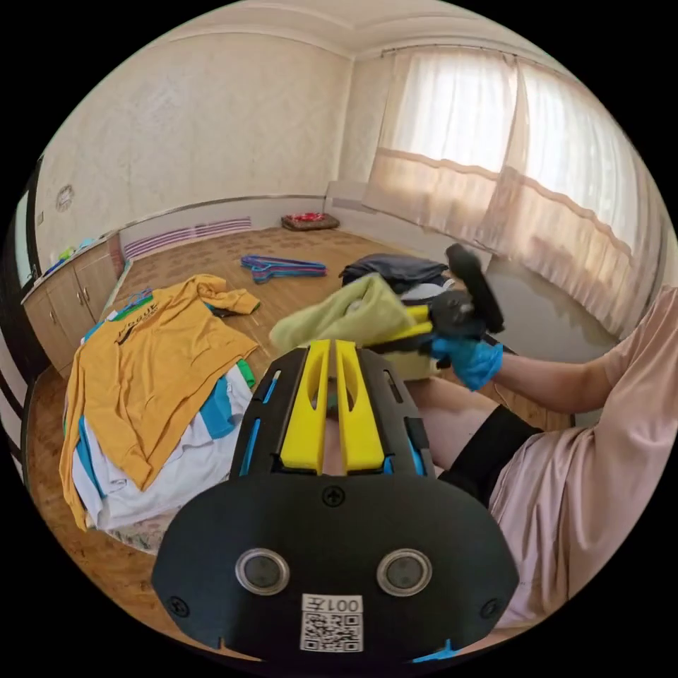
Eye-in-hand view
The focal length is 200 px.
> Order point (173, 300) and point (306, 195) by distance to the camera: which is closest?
point (173, 300)
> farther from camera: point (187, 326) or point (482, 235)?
point (482, 235)
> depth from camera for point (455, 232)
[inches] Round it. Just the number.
51
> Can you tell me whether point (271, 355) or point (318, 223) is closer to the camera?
point (271, 355)
